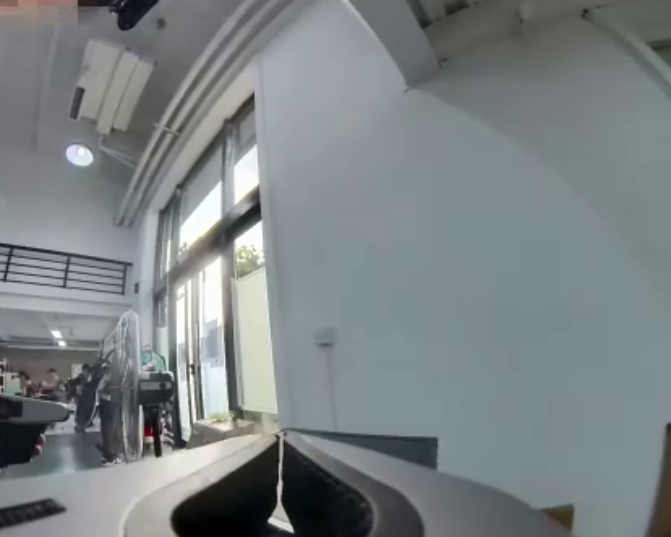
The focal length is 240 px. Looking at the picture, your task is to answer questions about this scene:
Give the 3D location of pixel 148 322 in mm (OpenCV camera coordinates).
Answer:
(-3210, 825, 3378)

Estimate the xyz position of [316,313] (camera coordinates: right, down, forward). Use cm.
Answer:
(-9.0, 22.6, 121.1)

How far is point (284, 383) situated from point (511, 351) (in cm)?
106.5

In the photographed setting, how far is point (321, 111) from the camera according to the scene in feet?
5.03

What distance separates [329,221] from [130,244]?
5.50 m

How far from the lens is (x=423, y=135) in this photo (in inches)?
43.31

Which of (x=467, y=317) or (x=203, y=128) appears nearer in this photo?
(x=467, y=317)

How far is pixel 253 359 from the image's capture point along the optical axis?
74.55 inches

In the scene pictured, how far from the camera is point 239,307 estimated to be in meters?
2.16

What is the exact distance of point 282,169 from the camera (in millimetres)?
1625

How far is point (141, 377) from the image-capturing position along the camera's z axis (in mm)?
840

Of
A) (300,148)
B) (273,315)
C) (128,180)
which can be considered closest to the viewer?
(273,315)

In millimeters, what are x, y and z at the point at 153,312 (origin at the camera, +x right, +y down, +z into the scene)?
(-3189, 672, 3512)

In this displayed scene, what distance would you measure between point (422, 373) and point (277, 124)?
6.351ft

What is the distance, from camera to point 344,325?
1.11 metres

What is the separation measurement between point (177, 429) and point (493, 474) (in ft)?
11.41

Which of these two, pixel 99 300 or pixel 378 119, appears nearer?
pixel 378 119

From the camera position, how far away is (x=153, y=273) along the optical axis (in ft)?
12.34

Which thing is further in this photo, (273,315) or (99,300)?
(99,300)

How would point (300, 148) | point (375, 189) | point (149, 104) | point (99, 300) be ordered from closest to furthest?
point (375, 189) → point (300, 148) → point (149, 104) → point (99, 300)

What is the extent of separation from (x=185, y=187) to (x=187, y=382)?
3387 millimetres

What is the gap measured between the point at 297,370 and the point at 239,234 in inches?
67.27

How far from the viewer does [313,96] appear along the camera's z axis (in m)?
1.62
